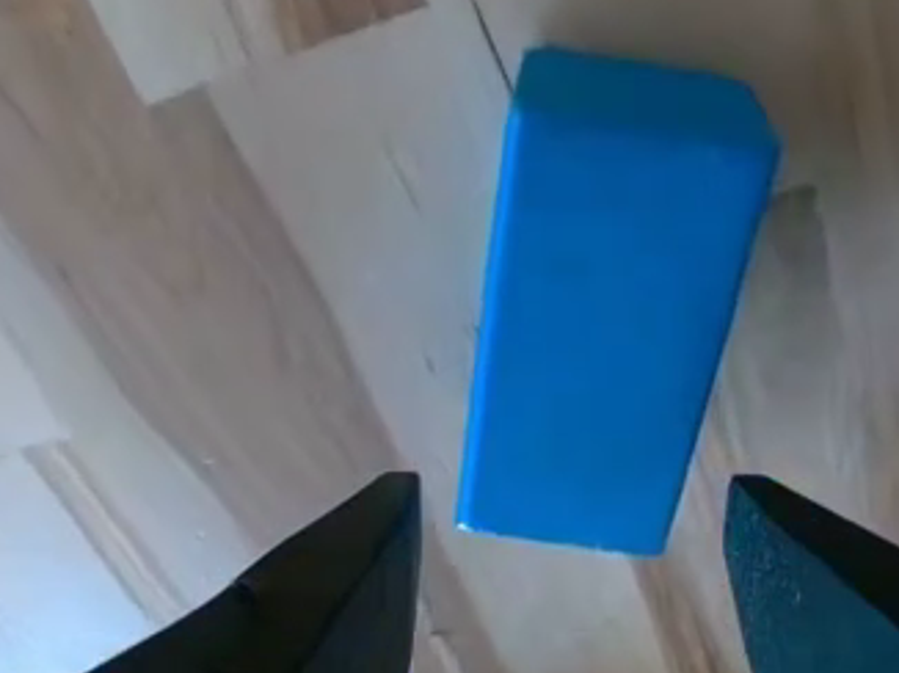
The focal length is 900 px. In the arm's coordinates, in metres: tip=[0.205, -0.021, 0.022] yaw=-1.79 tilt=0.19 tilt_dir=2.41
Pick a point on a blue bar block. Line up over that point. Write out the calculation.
Blue bar block: at (641, 158)
Going straight down, the gripper lands at: (592, 482)
Error right in the image ≈ 0.004 m
Error up in the image ≈ 0.043 m
Image right, in the arm's axes = (cos(yaw), sin(yaw)) = (cos(-1.79), sin(-1.79)) = (-0.217, -0.976)
Image up, in the arm's axes = (-sin(yaw), cos(yaw)) = (0.976, -0.217)
Move = error right · image right + error up · image up = 0.004 · (-0.217, -0.976) + 0.043 · (0.976, -0.217) = (0.041, -0.013) m
Target = tip + move = (0.205, -0.021) + (0.041, -0.013) = (0.246, -0.034) m
Distance to move = √(0.041² + (-0.013)²) = 0.043 m
Lined up already (within 0.02 m)? 0.043 ≥ 0.02, so no
